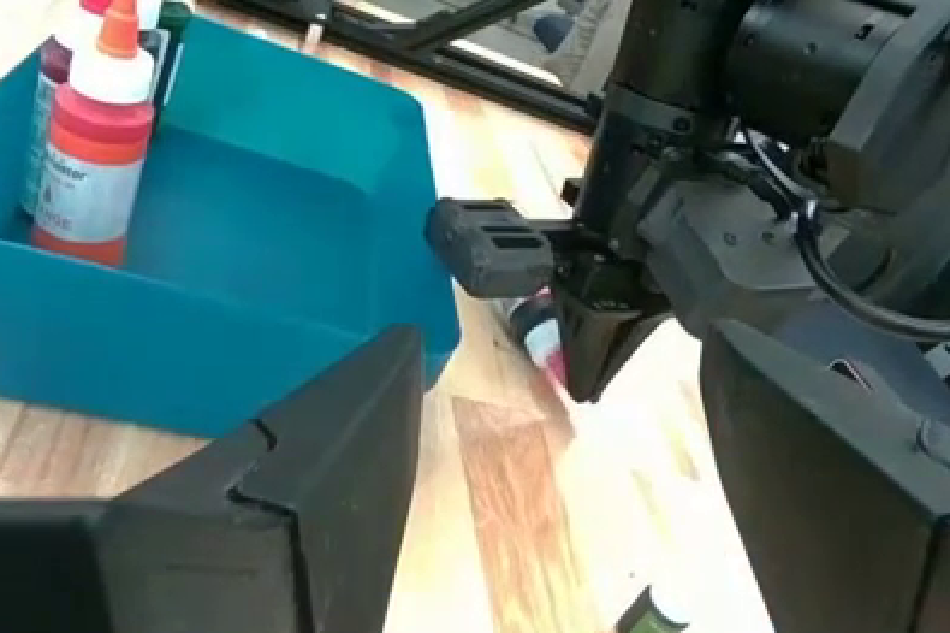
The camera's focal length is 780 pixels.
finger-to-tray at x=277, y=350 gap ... 172 millimetres.
